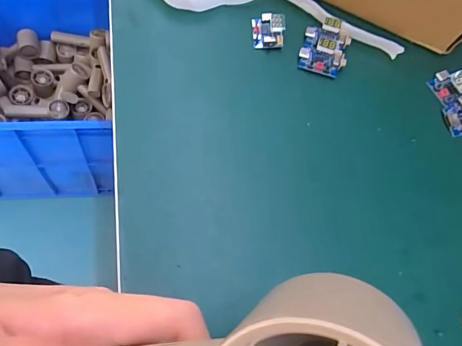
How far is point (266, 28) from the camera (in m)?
0.292
